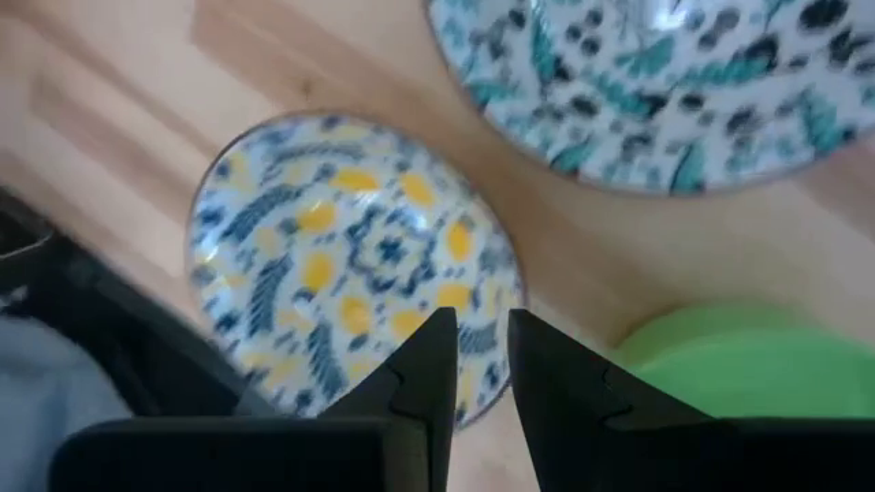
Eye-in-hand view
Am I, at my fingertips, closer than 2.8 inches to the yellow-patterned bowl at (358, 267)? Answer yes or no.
No
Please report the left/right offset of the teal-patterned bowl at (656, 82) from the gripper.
2.3 inches right
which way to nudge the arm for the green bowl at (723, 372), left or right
Right
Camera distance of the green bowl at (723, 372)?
5.5 inches
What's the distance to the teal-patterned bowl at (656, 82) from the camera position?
5.4 inches
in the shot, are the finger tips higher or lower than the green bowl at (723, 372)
Higher
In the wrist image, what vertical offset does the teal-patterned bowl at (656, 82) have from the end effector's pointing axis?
2.2 inches up
